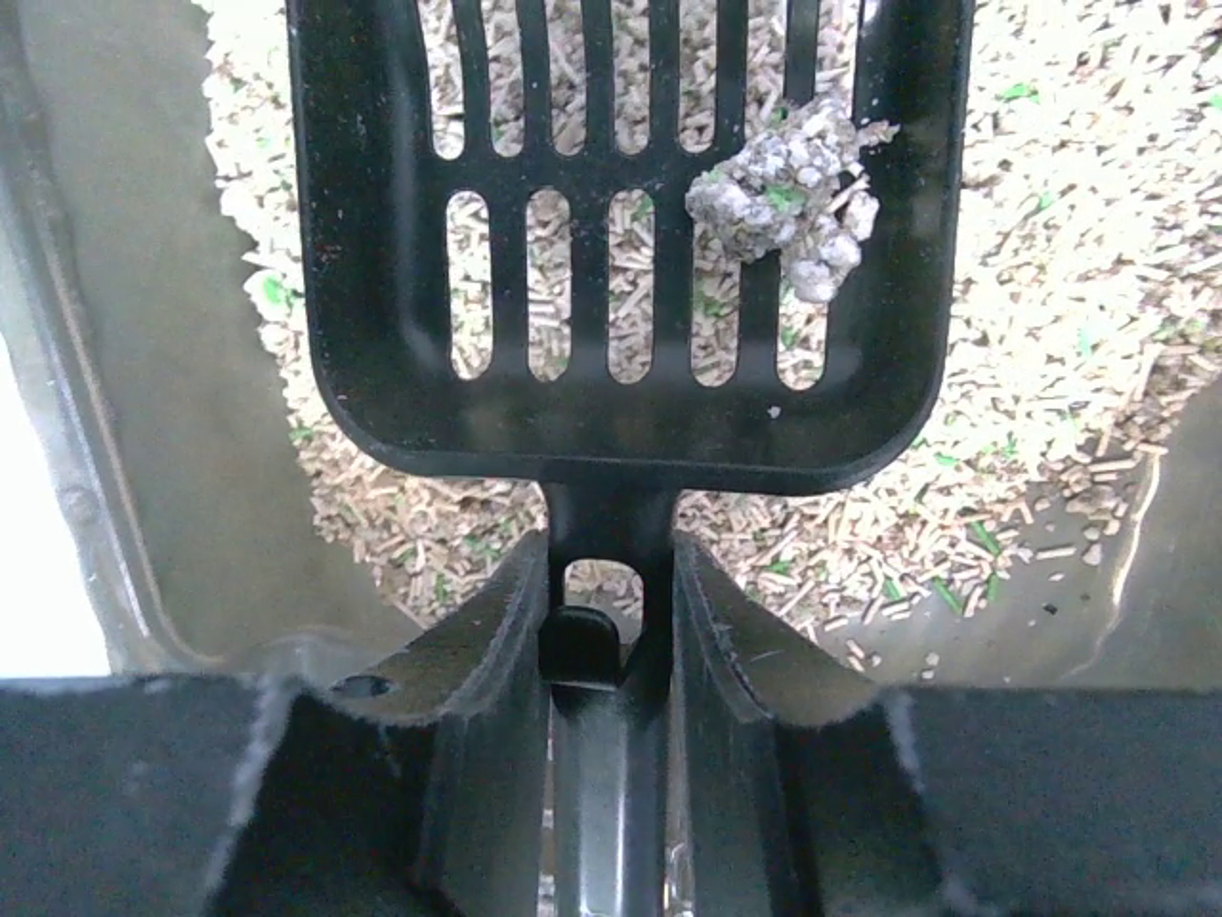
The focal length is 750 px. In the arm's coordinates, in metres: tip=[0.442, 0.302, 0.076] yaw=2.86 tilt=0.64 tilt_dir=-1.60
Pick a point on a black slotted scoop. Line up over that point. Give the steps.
Black slotted scoop: pixel (613, 449)
Going straight down, the gripper lands at: (617, 538)
Error right in the image ≈ 0.003 m
Error up in the image ≈ 0.022 m
Image right, in the arm's axes = (cos(yaw), sin(yaw)) = (cos(2.86), sin(2.86)) = (-0.961, 0.278)
Image up, in the arm's axes = (-sin(yaw), cos(yaw)) = (-0.278, -0.961)
Move = error right * image right + error up * image up = 0.003 * (-0.961, 0.278) + 0.022 * (-0.278, -0.961) = (-0.009, -0.020) m
Goal = tip + move = (0.442, 0.302) + (-0.009, -0.020) = (0.433, 0.282) m
Length of the move = sqrt((-0.009)^2 + (-0.020)^2) = 0.022 m
Lined up before moving (within 0.02 m)? 0.022 >= 0.02, so no
